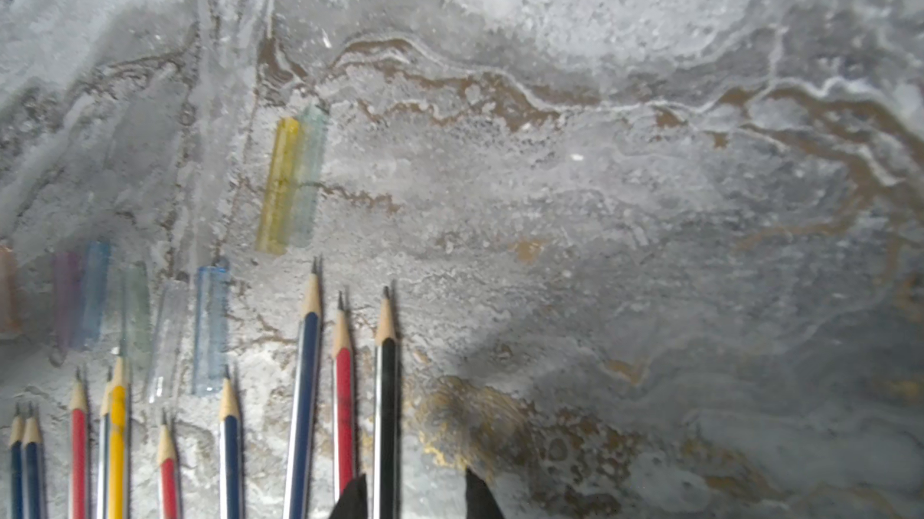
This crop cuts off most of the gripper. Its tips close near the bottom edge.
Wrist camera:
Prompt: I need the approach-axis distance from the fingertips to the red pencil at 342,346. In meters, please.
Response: 0.050 meters

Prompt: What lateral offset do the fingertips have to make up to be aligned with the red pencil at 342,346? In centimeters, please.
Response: 2.8 centimeters to the left

